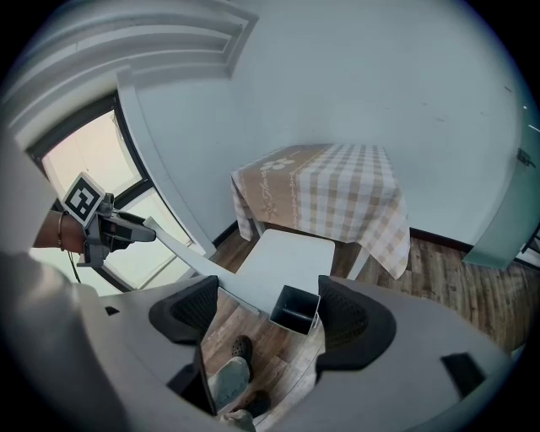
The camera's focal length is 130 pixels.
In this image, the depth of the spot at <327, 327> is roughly 7.4 cm.
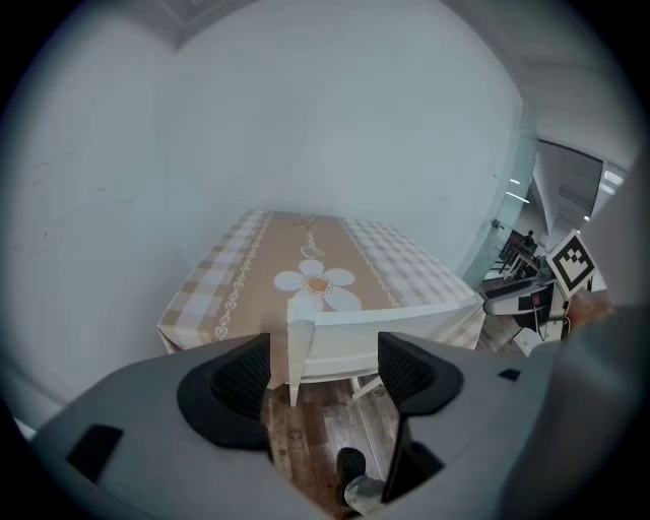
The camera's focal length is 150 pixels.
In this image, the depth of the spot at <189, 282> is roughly 23.5 cm.
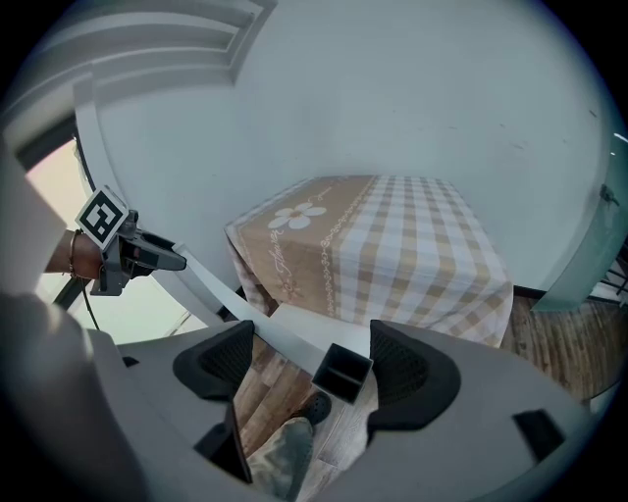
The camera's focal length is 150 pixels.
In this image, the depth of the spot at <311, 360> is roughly 7.6 cm.
